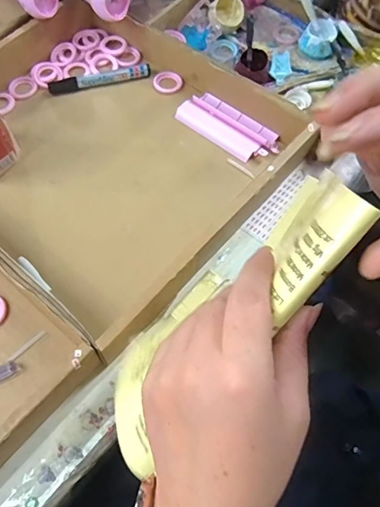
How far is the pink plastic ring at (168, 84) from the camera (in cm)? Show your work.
Opposite edges: (152, 82), (183, 83)
Real size: about 4.2 cm
Size in the image = sqrt((183 - 152)^2 + (83 - 82)^2) = 31 px
Focal length: about 420 px
Depth = focal length * real size / size in the image = 420 * 4.2 / 31 = 56.9 cm
